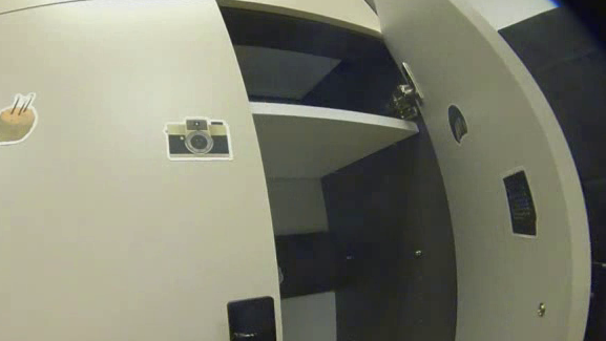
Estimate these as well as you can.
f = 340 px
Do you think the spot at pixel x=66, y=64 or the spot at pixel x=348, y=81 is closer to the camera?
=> the spot at pixel x=66, y=64
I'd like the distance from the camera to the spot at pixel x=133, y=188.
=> 20.4 cm
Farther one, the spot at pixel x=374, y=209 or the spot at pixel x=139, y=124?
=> the spot at pixel x=374, y=209
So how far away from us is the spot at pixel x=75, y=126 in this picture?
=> 20.1 cm
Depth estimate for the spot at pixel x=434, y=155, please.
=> 41.9 cm
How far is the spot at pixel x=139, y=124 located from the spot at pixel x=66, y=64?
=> 9.4 cm
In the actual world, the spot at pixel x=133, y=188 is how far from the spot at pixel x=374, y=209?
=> 39.8 cm
